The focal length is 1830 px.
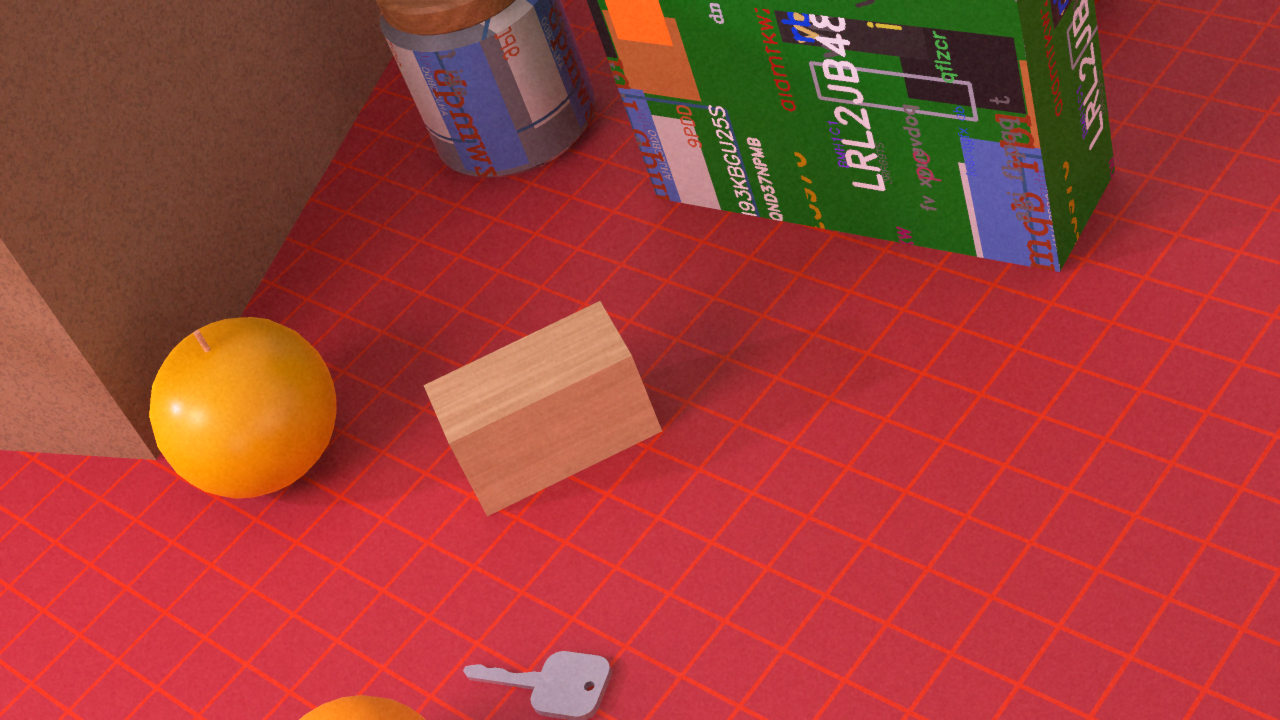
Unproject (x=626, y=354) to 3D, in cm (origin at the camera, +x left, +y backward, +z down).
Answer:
(0.5, -69.7, -0.2)

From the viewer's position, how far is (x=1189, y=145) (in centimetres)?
75.5

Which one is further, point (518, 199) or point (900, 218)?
point (518, 199)

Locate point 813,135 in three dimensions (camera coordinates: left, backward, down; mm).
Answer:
(-70, -740, -91)

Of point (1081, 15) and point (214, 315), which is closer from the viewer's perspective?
point (1081, 15)

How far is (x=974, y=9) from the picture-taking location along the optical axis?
647mm

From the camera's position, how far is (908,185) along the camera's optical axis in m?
0.733

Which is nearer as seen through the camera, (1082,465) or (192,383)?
(1082,465)

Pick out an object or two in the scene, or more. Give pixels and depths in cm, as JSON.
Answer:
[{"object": "key", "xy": [556, 684], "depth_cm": 65.0}]

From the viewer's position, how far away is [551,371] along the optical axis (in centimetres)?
70.1

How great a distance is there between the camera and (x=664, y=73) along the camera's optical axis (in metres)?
0.759

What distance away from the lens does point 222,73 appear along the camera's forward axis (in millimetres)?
832

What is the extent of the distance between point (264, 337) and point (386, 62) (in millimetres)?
273

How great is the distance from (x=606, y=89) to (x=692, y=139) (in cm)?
12.6

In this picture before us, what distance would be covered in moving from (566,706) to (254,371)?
188 millimetres

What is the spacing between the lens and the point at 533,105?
838mm

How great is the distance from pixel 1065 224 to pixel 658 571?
211 mm

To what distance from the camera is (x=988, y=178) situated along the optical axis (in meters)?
0.706
